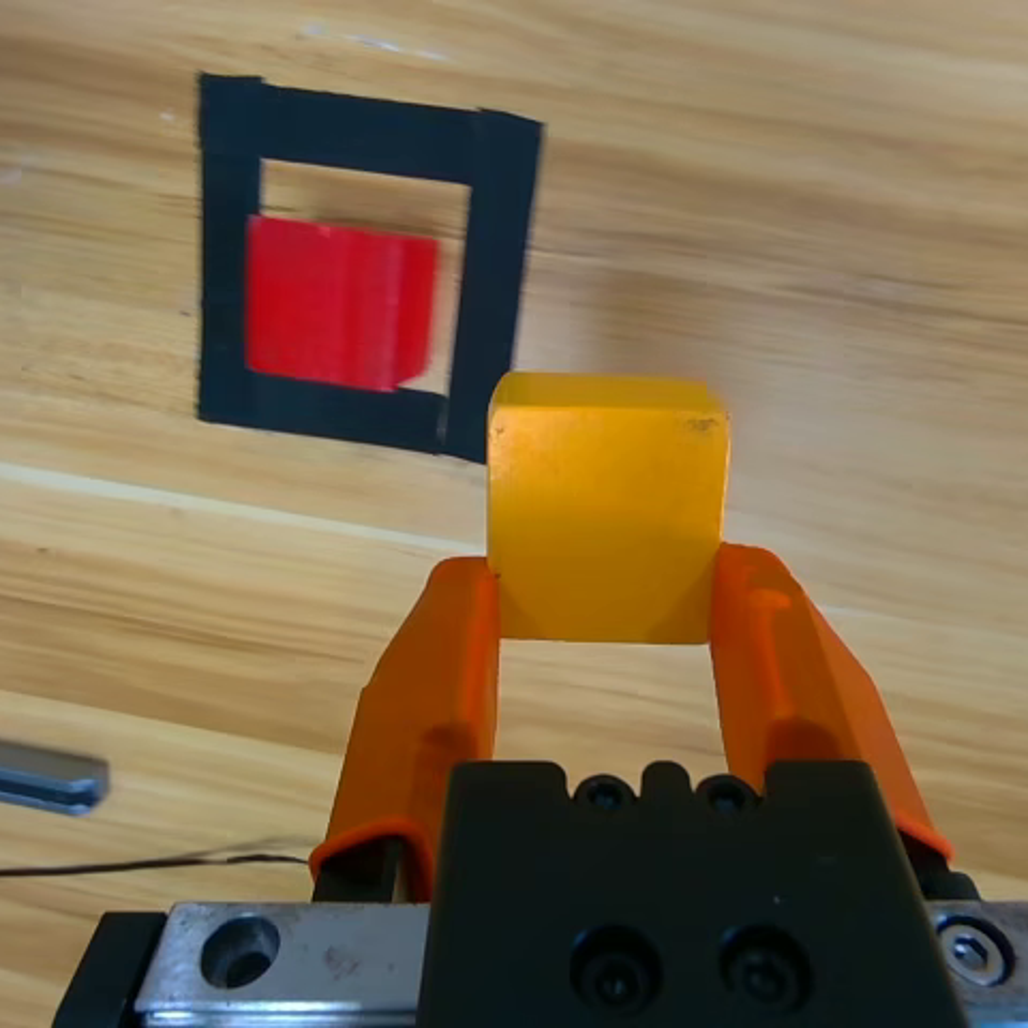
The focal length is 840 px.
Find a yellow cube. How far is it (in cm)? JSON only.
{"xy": [605, 461], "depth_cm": 14.1}
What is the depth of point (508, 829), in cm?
7.6
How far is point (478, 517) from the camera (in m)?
0.276
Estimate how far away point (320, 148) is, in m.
0.244
